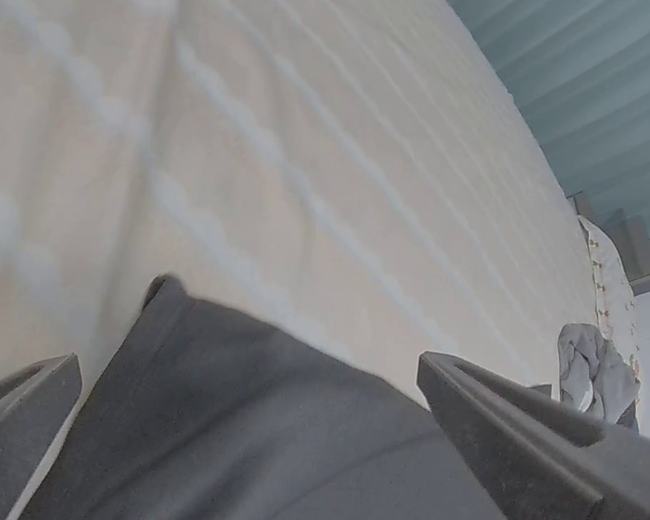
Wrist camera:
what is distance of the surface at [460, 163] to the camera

47.1 centimeters

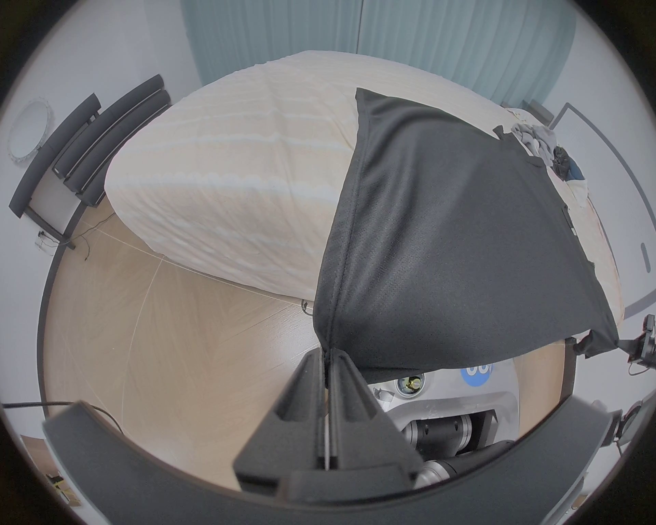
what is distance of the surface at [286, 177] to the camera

17.2 centimeters

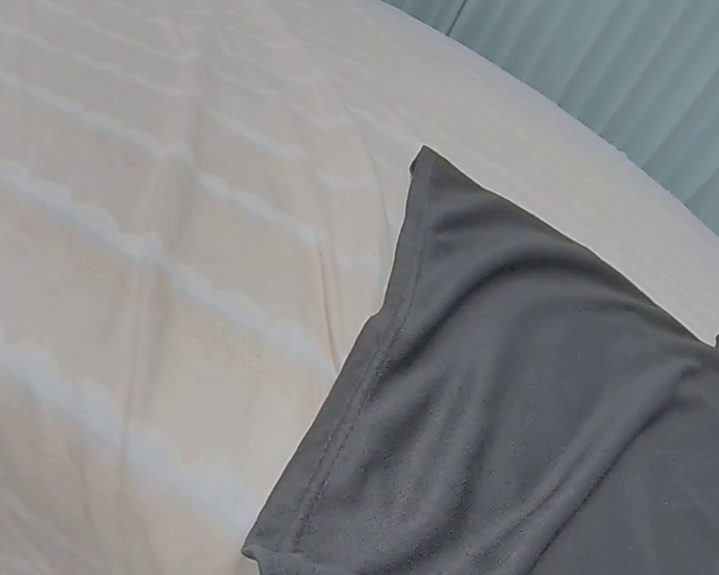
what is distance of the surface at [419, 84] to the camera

64.0 centimeters

